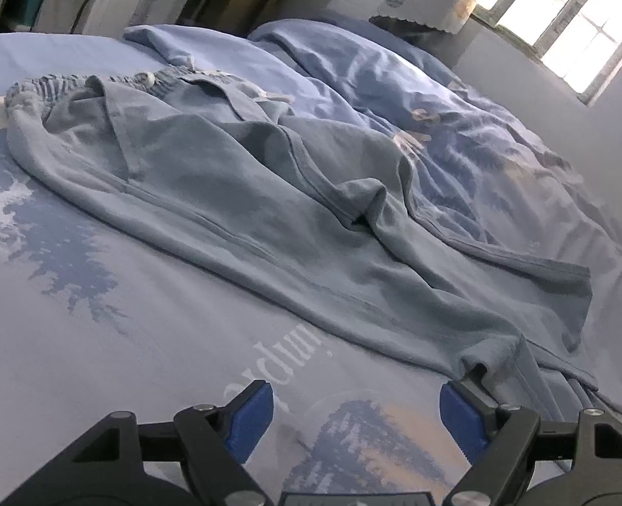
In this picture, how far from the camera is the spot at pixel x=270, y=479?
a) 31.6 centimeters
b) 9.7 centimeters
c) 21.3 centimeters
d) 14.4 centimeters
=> d
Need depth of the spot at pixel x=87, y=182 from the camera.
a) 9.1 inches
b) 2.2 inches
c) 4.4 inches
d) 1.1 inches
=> a
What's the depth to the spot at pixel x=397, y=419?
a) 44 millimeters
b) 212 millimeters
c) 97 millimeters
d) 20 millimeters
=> b
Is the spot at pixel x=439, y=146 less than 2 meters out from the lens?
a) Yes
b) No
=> a
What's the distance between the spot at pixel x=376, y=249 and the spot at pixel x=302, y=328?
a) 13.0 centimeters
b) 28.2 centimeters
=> a
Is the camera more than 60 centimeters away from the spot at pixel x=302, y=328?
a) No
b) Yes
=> a
